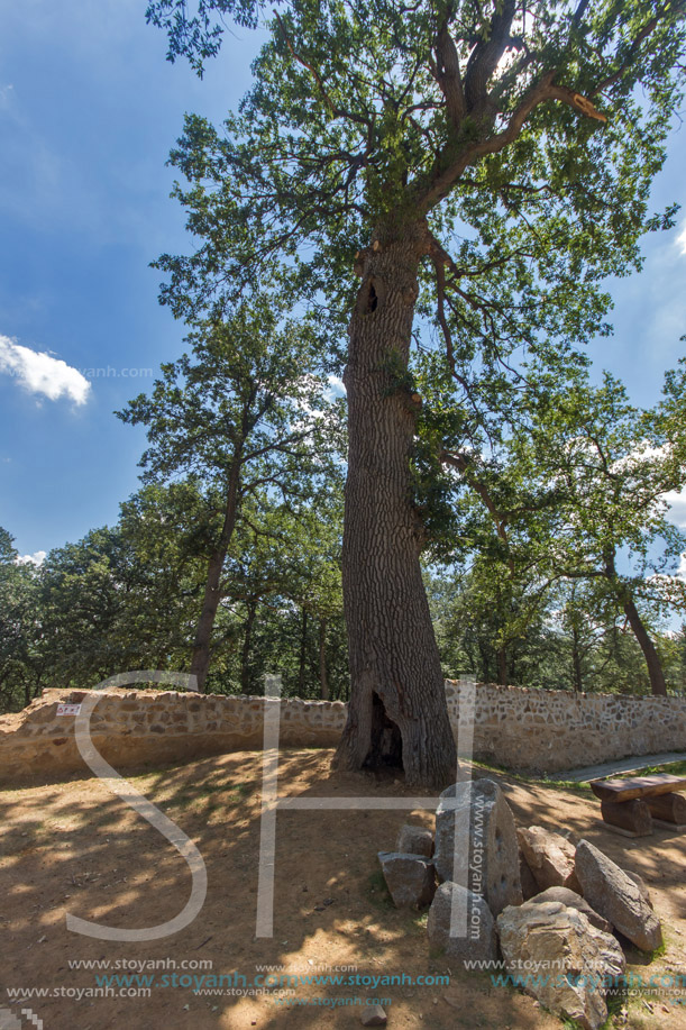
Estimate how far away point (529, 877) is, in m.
3.531
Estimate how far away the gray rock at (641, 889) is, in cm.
331.1
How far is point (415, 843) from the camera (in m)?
3.639
